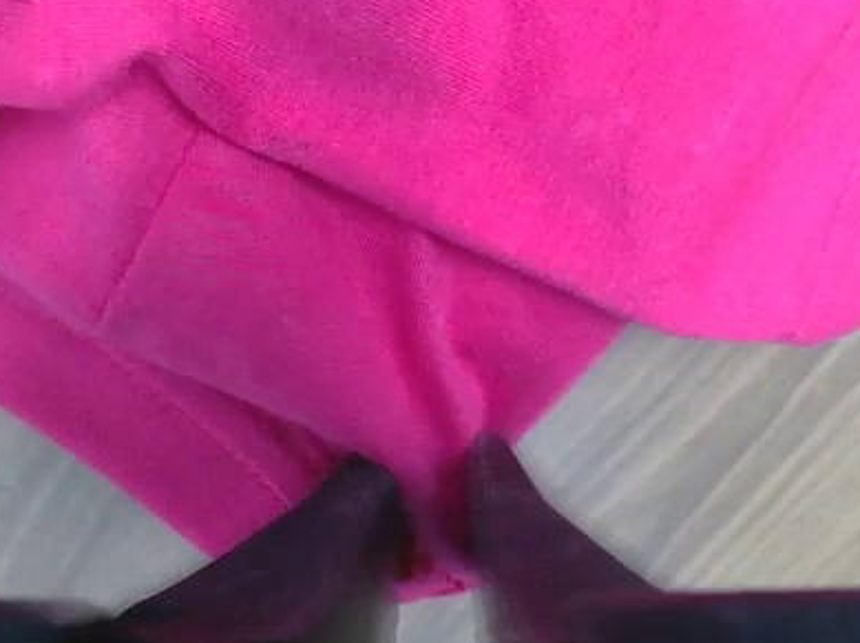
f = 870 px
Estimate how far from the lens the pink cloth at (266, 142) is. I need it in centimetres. 11.4
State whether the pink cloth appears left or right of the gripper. left
